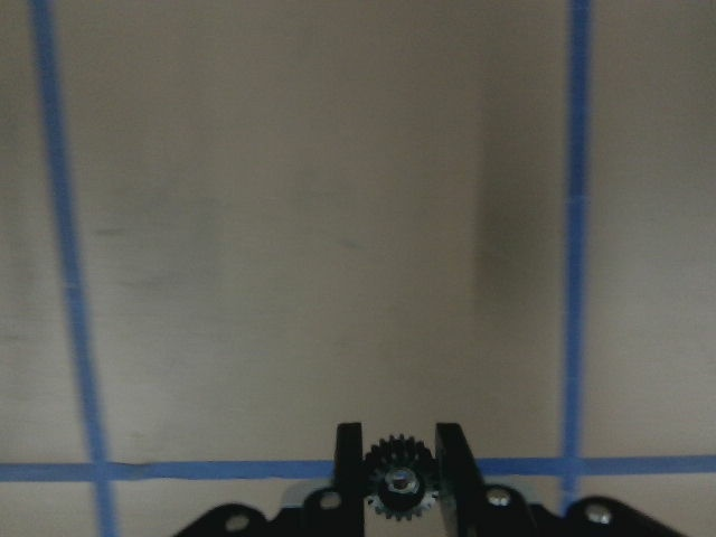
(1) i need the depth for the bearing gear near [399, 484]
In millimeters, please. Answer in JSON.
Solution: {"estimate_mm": 153}
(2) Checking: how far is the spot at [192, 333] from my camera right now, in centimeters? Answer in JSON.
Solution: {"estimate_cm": 25.1}
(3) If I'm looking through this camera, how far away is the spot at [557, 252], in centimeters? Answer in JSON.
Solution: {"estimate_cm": 24.9}
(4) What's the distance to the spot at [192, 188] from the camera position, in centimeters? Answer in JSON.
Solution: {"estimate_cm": 24.0}
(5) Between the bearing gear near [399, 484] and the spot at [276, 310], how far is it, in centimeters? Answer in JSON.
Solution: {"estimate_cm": 11.9}
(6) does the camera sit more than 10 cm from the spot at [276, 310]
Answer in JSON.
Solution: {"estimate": true}
